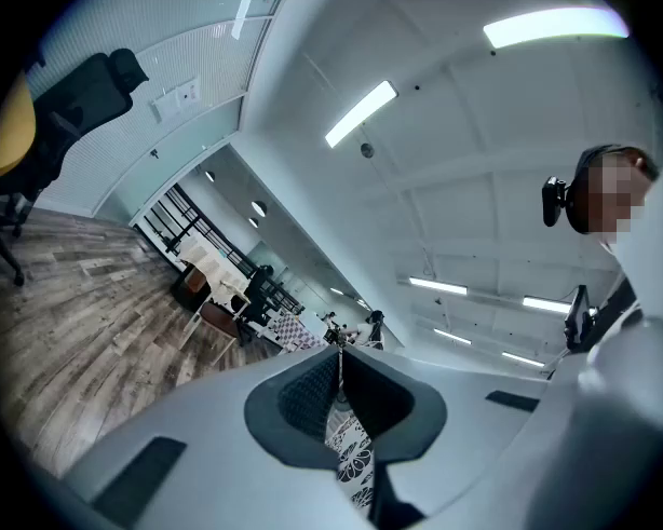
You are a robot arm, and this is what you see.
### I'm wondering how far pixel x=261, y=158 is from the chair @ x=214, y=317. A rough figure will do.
approx. 3.1 m

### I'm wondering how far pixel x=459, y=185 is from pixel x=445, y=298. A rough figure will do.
approx. 3.2 m

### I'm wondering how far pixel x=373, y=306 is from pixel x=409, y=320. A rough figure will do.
approx. 2.3 m

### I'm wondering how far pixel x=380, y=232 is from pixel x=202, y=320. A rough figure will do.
approx. 4.3 m

